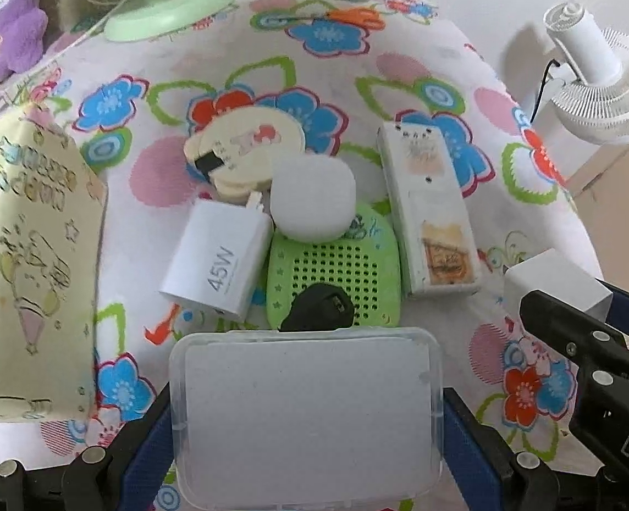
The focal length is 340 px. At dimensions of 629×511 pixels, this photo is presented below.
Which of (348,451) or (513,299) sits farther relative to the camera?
(513,299)

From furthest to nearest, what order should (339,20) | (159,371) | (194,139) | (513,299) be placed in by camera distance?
(339,20) → (194,139) → (159,371) → (513,299)

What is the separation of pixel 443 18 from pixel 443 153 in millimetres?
291

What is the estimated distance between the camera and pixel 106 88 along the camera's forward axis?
0.255 meters

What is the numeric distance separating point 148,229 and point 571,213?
0.326 meters

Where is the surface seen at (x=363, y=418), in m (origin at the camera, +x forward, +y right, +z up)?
(0.089, 0.015, -0.047)

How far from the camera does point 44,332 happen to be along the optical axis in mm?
115

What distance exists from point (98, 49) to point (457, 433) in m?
0.477

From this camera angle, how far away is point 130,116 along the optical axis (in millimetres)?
238

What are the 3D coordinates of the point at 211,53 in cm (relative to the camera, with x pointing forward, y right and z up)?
(27.4, -9.6, 19.9)

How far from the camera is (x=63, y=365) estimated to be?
125 millimetres

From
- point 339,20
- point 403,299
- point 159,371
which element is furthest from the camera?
point 339,20

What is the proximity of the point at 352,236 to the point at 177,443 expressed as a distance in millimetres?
141

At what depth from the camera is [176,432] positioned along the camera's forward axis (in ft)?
0.276

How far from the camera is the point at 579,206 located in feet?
3.275

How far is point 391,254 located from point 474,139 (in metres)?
0.142

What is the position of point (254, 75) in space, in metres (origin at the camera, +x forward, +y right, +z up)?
(0.260, -0.050, 0.158)

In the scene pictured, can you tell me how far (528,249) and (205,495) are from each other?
0.240 metres

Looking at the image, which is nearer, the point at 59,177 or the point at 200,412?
the point at 200,412

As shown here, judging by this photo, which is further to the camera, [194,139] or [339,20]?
[339,20]

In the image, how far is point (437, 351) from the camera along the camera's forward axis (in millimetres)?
98

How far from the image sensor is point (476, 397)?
0.167 m

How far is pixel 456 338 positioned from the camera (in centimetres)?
18.0
